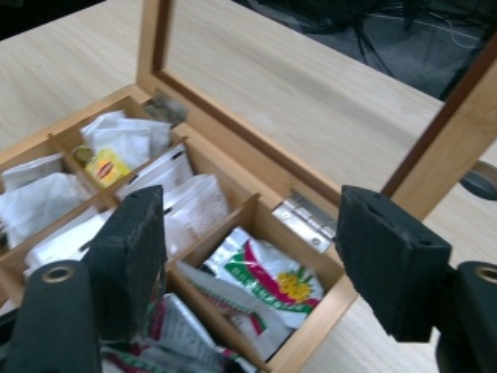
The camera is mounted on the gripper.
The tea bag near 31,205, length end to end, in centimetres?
approximately 5.6 cm
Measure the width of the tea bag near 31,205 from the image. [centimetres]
approximately 2.9 cm
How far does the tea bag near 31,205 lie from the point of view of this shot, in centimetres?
approximately 20.8 cm
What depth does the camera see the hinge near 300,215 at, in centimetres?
approximately 20.3 cm
